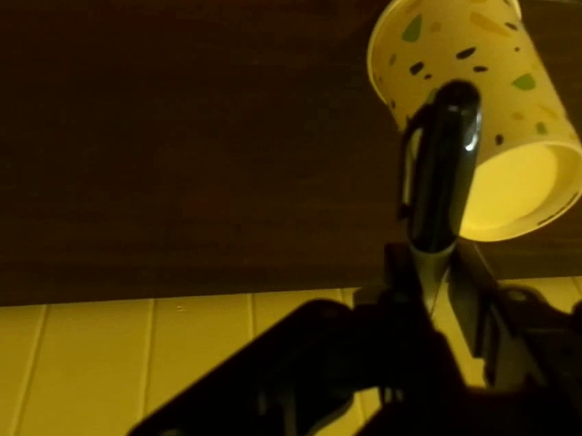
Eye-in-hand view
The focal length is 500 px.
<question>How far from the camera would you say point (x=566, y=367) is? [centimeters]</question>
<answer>8.8</answer>
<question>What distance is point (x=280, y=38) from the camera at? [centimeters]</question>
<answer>25.3</answer>
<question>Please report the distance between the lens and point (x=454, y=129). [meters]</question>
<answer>0.121</answer>
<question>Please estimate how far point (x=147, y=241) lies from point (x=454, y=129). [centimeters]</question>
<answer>28.1</answer>
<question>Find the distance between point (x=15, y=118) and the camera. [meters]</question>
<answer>0.279</answer>
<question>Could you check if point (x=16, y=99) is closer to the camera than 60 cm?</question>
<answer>Yes</answer>
